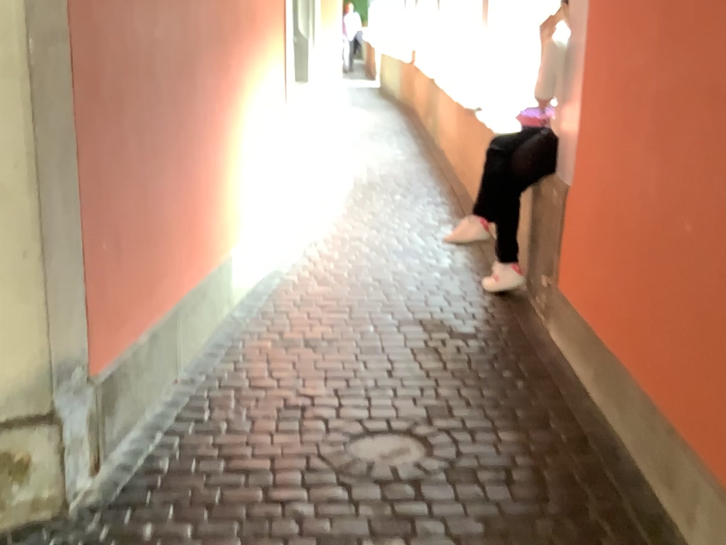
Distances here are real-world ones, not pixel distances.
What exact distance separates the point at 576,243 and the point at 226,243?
60.1 inches

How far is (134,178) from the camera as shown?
3111 millimetres

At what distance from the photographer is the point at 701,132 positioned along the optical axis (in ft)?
8.53

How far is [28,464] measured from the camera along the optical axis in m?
2.55

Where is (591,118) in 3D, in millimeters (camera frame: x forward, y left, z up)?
(3799, -869, 584)

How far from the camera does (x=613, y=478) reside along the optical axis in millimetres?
2942

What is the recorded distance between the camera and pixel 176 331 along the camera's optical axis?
3597 millimetres

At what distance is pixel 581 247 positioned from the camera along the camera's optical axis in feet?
12.6

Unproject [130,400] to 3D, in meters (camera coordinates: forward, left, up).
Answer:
(3.12, 0.74, -0.41)

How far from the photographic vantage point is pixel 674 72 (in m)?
2.82

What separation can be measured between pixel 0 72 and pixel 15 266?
1.54 feet

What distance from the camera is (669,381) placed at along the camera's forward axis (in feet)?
9.23

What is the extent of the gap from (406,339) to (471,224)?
84 cm

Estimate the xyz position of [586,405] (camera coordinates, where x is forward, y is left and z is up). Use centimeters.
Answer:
(350, -79, -47)

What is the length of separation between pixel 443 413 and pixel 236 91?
6.00 feet

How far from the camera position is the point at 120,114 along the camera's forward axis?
2961 millimetres
